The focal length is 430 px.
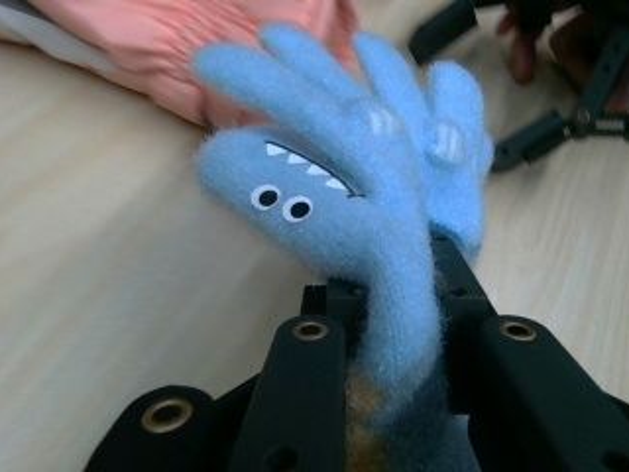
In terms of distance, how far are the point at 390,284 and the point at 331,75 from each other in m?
0.07

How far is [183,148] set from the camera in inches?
7.65

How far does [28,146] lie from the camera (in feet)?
0.60

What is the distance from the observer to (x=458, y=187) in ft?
0.40

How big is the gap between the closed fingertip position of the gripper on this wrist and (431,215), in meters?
0.02

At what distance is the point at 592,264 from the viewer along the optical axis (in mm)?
203

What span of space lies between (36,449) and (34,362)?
27 mm

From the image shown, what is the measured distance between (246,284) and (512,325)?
116 mm

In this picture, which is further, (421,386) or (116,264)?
(116,264)

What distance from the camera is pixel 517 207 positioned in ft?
0.69

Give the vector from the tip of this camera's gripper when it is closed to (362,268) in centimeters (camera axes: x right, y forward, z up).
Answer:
(-0.9, -2.4, 0.1)

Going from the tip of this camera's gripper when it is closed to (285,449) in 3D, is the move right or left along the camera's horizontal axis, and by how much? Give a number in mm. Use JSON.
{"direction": "left", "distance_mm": 22}

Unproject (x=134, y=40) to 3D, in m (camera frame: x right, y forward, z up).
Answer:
(-0.068, 0.168, 0.075)

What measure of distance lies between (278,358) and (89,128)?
167 millimetres

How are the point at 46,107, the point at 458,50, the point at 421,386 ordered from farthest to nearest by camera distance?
the point at 458,50 > the point at 46,107 > the point at 421,386

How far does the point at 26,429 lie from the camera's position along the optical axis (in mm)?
139

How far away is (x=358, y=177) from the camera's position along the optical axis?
3.73 inches

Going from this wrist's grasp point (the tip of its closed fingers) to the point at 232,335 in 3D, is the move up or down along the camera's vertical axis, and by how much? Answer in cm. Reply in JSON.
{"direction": "down", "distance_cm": 2.9}

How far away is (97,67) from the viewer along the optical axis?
18.6 centimetres

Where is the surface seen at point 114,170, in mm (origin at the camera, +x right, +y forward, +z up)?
(-82, 184, 27)

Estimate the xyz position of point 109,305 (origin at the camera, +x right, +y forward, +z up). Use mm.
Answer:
(-73, 159, -25)

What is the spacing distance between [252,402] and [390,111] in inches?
3.14

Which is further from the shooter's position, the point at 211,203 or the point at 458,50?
the point at 458,50

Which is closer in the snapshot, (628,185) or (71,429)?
(71,429)

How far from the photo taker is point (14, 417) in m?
0.14

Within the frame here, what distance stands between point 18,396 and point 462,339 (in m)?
0.14

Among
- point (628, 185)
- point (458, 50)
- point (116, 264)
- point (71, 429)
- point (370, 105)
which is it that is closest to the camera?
point (370, 105)
